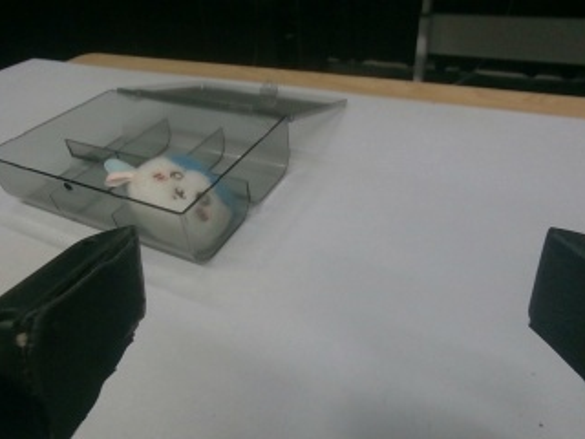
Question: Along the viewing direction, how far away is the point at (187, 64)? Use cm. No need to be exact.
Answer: 59 centimetres.

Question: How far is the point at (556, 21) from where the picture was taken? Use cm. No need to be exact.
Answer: 130 centimetres.

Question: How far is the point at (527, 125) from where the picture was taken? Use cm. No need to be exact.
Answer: 35 centimetres.

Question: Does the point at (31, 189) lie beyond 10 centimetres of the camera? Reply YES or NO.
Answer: YES.

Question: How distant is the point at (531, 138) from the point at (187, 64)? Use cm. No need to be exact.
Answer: 47 centimetres.

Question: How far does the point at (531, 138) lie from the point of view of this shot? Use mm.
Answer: 330 millimetres.

